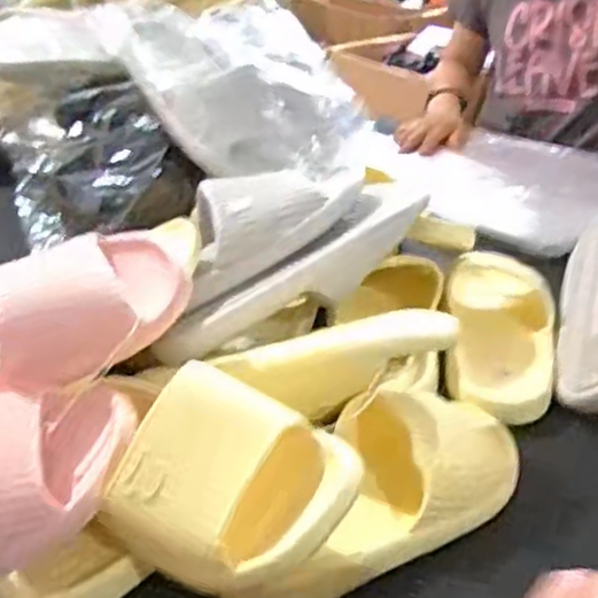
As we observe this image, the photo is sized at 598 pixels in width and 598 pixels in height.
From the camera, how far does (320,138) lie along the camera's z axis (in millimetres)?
899

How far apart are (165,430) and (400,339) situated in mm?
199

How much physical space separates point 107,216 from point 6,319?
422 millimetres

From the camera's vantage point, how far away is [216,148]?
836 millimetres

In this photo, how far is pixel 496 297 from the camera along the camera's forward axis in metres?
0.758

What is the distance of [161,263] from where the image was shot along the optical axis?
558 mm

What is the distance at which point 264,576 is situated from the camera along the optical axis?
16.25 inches

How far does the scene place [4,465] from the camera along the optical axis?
459 millimetres

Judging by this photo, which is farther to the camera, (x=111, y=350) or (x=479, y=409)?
(x=479, y=409)

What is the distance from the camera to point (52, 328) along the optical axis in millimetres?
504

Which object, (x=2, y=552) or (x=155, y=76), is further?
(x=155, y=76)

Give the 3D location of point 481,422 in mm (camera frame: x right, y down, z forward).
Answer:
(137, 93, 597)

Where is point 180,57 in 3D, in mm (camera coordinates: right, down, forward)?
(-132, -270, 886)

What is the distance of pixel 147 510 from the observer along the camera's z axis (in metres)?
0.438

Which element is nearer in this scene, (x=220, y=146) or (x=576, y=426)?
(x=576, y=426)

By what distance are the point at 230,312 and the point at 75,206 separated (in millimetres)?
373

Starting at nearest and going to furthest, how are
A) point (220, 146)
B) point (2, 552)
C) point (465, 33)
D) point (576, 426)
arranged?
point (2, 552), point (576, 426), point (220, 146), point (465, 33)

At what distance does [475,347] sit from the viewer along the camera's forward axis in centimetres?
71.4

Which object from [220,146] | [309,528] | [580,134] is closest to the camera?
[309,528]

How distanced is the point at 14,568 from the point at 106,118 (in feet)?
1.929

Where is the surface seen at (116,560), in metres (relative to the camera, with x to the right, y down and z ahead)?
(-0.108, 0.155, 0.475)

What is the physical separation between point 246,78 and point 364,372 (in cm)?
42.6

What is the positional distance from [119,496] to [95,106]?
1.970ft
